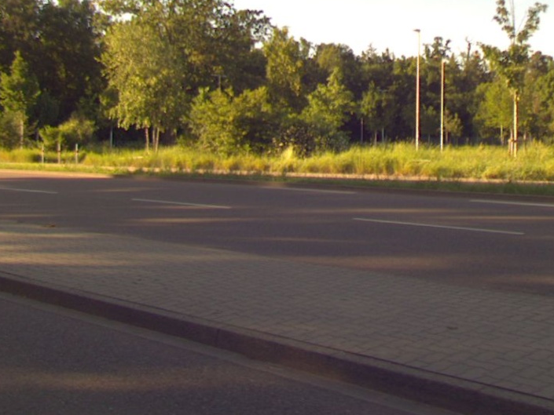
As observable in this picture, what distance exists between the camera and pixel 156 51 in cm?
3452

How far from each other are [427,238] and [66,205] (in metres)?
8.24

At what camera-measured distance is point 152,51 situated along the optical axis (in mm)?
34716

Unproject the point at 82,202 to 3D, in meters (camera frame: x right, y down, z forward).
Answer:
(-3.88, -0.11, 16.05)

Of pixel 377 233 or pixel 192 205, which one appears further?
pixel 192 205

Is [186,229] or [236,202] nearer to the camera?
[186,229]

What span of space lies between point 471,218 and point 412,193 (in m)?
4.71

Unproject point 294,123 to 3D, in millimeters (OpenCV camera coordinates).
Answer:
(714, -3245, 30940)

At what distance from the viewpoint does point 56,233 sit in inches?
404

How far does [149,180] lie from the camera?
22.5m

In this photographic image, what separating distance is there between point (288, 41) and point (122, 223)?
72.4 feet

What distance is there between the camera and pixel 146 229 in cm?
1158

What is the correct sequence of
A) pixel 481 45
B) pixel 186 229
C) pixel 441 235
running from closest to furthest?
pixel 441 235
pixel 186 229
pixel 481 45

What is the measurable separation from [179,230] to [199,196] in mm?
5348

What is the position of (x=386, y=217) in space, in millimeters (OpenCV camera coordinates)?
(1709, 151, 12194)

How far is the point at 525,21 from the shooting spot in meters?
24.3

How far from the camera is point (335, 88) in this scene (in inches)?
2168

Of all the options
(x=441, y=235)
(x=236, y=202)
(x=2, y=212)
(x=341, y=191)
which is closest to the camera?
(x=441, y=235)

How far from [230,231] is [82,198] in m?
7.02

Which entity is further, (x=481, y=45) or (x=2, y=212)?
(x=481, y=45)

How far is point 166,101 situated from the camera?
34.0 m

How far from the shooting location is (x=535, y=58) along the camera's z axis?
24586 millimetres

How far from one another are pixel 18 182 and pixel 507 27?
16.0 metres
